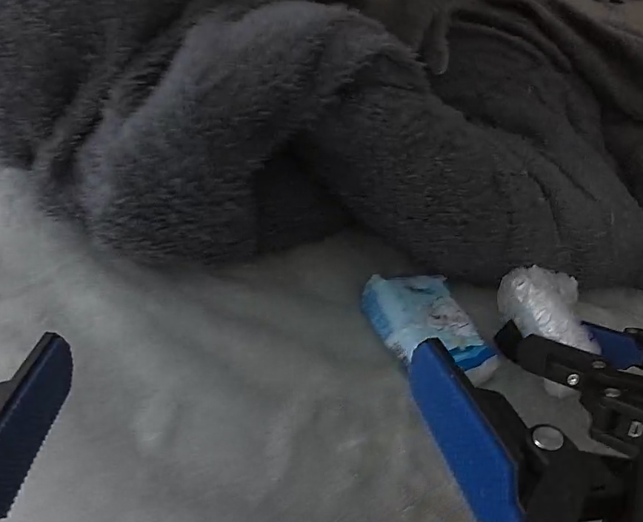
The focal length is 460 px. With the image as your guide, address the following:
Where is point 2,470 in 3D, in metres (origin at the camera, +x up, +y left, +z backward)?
(-0.042, 0.057, -0.064)

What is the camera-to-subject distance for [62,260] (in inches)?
7.80

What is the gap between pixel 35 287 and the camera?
182 mm

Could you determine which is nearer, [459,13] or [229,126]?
[229,126]

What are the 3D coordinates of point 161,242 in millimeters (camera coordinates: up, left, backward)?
(7, 65, -176)

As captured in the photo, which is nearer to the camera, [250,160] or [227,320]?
[250,160]

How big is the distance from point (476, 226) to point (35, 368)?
8.44 inches

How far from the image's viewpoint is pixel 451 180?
8.06 inches

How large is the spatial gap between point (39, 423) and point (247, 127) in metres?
0.12

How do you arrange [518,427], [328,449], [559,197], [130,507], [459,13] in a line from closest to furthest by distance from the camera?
[518,427], [130,507], [328,449], [559,197], [459,13]

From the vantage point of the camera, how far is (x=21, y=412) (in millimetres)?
76

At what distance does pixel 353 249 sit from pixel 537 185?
0.12m

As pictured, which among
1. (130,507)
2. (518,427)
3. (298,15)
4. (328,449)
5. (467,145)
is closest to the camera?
(518,427)

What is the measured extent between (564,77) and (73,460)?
1.512ft

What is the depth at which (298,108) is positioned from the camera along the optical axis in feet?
0.53

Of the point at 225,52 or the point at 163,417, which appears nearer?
the point at 225,52

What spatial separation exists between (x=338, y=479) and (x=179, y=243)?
115mm

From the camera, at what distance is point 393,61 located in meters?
0.17

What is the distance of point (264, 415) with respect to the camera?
17.6cm

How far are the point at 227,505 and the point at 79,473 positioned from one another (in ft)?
0.18

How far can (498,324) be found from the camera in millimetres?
263

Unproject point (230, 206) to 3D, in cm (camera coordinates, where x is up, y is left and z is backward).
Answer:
(2.1, 3.5, -17.5)

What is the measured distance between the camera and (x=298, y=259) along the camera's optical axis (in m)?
0.25
